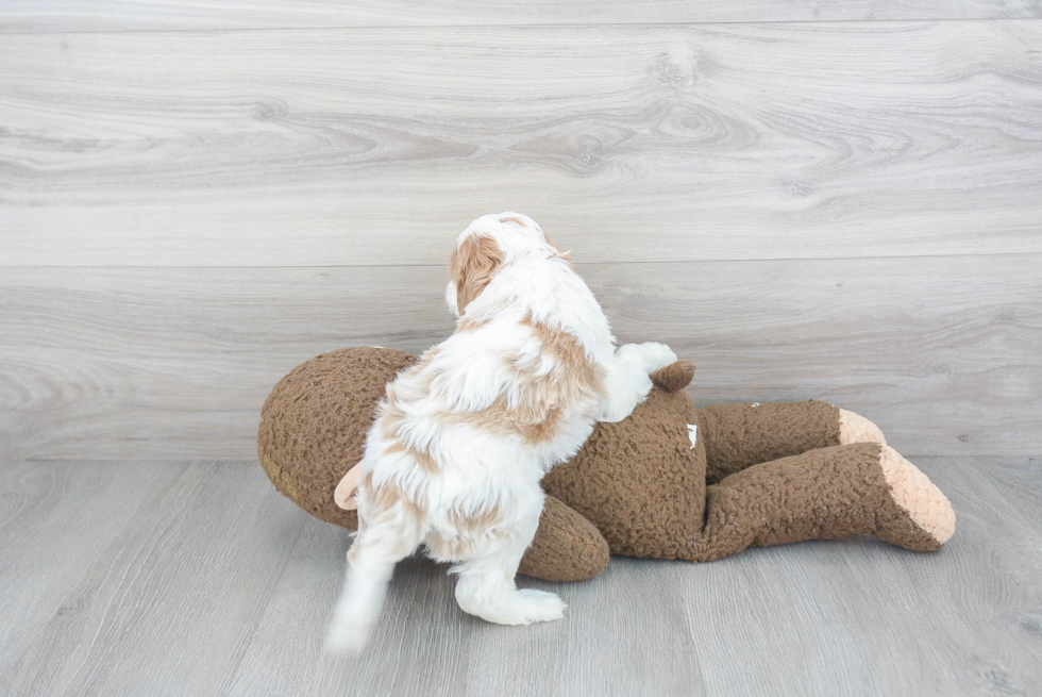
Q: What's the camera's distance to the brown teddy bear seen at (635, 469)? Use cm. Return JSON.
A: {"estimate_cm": 91.1}
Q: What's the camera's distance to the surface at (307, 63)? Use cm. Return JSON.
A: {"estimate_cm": 102.2}
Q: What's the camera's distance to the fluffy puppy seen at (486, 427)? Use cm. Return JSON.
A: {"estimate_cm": 80.8}
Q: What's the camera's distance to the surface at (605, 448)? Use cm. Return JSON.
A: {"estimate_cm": 91.2}
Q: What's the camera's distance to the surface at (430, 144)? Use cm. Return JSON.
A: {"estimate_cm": 103.1}
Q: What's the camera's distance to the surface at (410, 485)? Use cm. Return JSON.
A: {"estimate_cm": 79.7}
